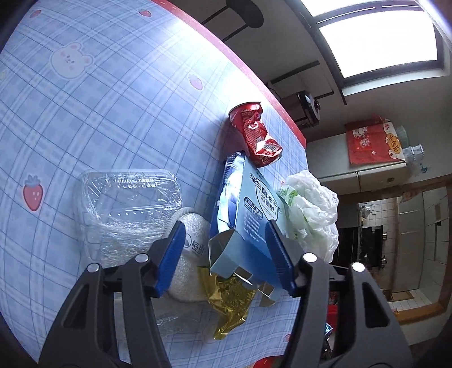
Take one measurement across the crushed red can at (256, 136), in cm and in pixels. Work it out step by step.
Real span ~ 9.6 cm
Endpoints: (241, 104), (270, 163)
Span in the image = sqrt((270 - 241)**2 + (163 - 104)**2) = 66 px
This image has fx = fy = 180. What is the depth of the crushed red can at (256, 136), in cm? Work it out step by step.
Depth = focal length * real span / span in the image = 180 * 9.6 / 66 = 26.2 cm
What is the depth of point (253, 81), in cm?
36.1
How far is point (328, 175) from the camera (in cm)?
141.0
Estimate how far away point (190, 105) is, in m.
0.223
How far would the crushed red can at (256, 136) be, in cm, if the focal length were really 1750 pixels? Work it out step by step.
Depth = focal length * real span / span in the image = 1750 * 9.6 / 66 = 254.5 cm
